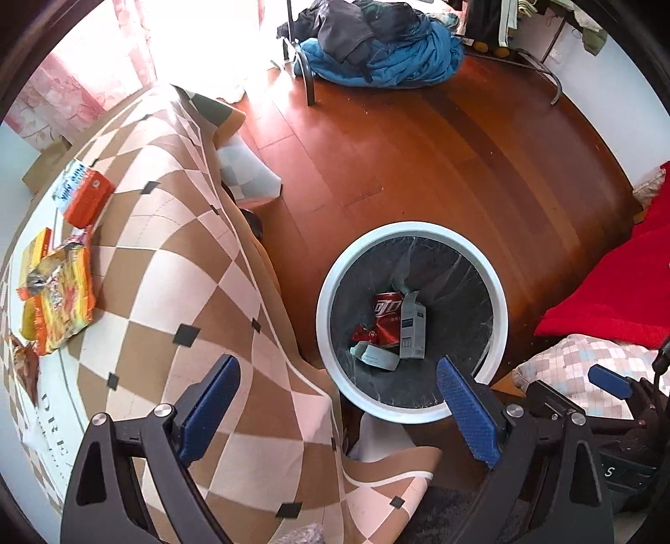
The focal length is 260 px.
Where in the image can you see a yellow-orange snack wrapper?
(61,299)

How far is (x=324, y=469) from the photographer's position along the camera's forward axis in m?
0.142

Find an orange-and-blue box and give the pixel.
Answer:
(84,195)

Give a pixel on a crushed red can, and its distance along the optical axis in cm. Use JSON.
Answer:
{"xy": [386, 312], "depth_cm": 50.8}

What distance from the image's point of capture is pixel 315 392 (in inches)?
8.51

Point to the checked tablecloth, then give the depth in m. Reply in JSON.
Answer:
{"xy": [176, 260], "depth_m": 0.140}

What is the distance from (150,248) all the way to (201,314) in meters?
0.063

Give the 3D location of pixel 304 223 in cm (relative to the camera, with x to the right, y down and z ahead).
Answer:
(-8.2, -14.9, 61.4)

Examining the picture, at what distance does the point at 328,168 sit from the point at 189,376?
64.0cm

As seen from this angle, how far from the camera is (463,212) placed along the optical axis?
61.6 centimetres

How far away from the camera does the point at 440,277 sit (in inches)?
15.62

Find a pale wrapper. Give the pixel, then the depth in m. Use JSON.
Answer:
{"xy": [377, 356], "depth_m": 0.461}

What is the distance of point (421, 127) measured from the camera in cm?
68.0

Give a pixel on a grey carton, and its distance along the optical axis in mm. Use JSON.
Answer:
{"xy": [413, 331], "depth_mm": 467}

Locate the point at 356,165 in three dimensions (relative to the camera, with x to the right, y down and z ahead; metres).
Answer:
(0.051, -0.322, 0.647)

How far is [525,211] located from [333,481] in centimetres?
83.4

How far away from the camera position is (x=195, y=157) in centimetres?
23.4

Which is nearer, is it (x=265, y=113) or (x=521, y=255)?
(x=521, y=255)

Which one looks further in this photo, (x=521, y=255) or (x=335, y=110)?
(x=335, y=110)

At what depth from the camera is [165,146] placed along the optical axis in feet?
0.556

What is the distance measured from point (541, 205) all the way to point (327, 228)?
2.308 ft

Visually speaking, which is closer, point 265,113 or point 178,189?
point 178,189

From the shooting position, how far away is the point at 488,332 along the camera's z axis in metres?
0.307
